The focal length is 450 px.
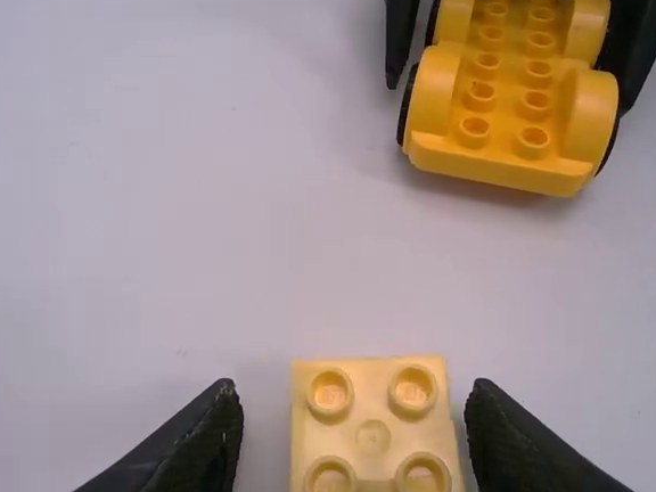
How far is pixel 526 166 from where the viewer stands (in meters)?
0.120

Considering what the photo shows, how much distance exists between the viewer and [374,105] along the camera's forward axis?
0.547ft

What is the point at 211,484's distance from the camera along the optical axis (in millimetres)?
81

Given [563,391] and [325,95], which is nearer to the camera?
[563,391]

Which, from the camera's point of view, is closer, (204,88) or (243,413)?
(243,413)

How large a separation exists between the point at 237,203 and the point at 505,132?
0.276 feet

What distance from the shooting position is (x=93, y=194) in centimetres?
14.9

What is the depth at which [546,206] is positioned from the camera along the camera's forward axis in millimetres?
138

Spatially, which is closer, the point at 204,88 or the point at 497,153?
the point at 497,153

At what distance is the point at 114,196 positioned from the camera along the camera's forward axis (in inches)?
5.83

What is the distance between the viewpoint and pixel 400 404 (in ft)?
0.269

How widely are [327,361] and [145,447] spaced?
3.6 centimetres

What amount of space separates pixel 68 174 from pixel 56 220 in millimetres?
19

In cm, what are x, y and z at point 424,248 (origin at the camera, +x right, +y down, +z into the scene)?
(2.9, 0.1, 13.1)

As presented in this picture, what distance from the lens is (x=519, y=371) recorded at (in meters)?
0.110

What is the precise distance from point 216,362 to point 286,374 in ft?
0.060

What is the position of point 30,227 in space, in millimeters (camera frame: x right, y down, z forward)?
(-93, -6, 143)
